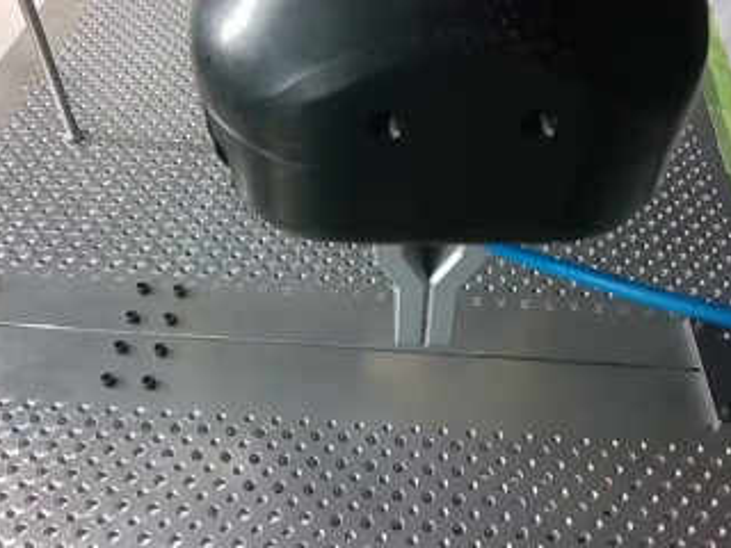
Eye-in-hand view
Relative to the point at [668, 432], the point at [622, 240] is further back by 12.9 cm.
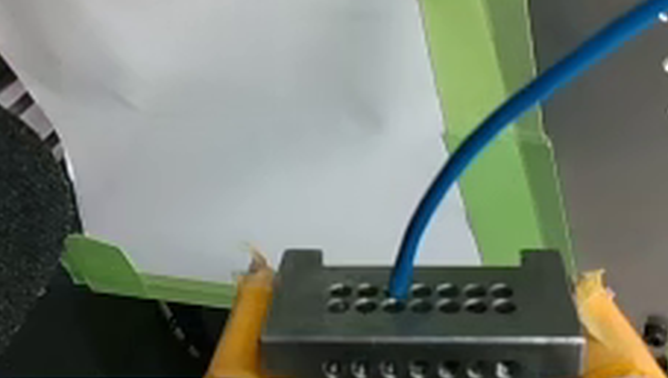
Relative to the point at [162, 83], the point at [1, 112] is further back by 9.1 cm.
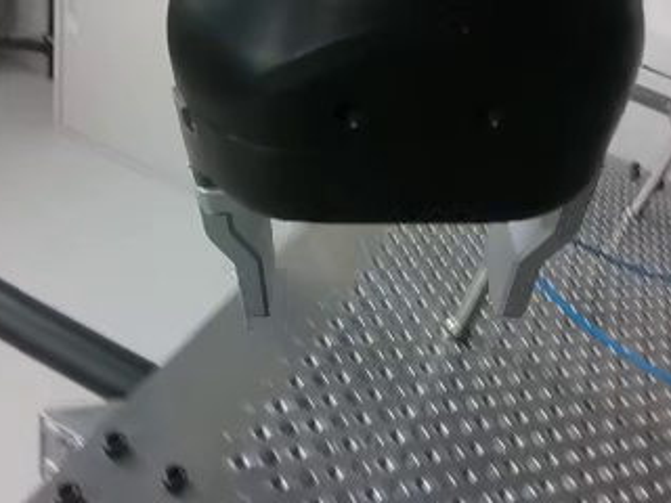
Relative to the point at [609, 399], the point at [93, 225] is further back by 105.8 cm.
